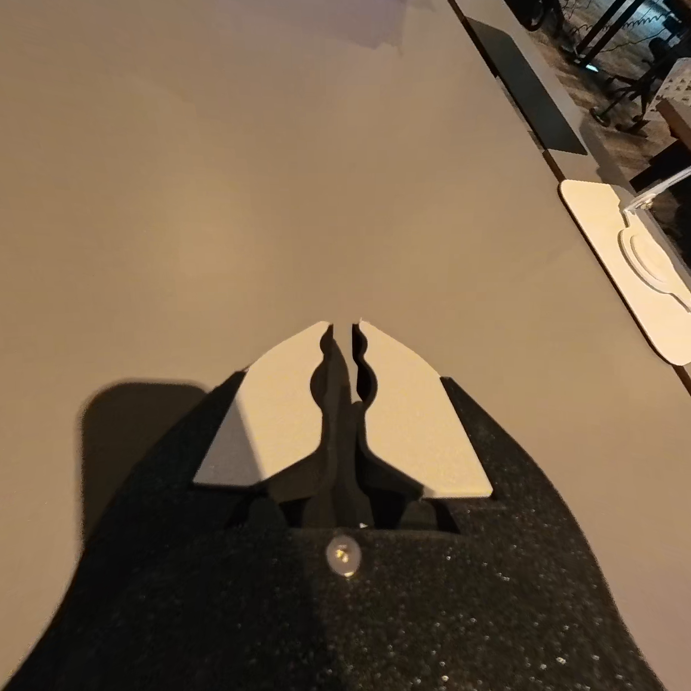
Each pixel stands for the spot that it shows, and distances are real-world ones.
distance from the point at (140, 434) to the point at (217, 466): 8.3 cm
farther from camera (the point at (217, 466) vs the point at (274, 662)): the point at (217, 466)
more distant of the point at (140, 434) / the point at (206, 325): the point at (206, 325)
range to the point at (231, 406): 8.0 cm
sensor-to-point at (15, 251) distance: 13.1 cm
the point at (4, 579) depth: 9.7 cm
